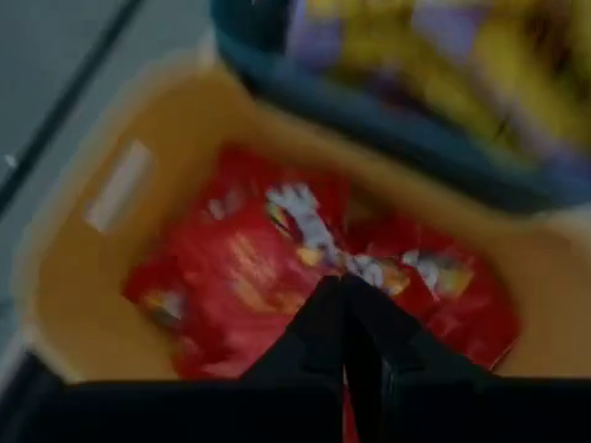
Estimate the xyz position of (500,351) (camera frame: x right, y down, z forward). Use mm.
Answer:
(70, 45, 135)

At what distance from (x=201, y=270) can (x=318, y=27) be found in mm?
93

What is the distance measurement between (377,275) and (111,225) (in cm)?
9.7

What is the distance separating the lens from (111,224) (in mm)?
146

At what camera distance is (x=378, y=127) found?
119 mm

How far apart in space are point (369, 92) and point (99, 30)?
1.49 m

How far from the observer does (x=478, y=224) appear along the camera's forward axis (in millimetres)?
137

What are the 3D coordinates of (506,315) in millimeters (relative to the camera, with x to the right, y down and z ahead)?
(74, 33, 139)

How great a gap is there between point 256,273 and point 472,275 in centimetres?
7.7

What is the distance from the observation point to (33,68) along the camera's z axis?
133.8 cm

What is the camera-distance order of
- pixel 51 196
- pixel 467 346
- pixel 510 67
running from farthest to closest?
pixel 51 196 > pixel 467 346 > pixel 510 67

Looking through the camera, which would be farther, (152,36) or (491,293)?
(152,36)

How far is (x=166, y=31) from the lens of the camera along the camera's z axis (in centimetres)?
125.7

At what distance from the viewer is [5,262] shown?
3.908 feet

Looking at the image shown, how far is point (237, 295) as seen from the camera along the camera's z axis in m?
0.14

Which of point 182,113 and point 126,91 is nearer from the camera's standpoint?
point 182,113

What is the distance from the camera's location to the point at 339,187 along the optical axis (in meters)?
0.15

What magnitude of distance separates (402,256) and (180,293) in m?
0.08

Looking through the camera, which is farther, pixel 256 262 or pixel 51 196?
pixel 51 196

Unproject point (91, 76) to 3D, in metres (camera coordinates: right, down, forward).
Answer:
(-0.654, -0.464, 1.279)

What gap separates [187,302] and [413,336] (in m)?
0.10

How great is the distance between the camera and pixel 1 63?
4.500 feet

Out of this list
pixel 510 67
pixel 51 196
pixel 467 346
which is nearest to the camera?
pixel 510 67
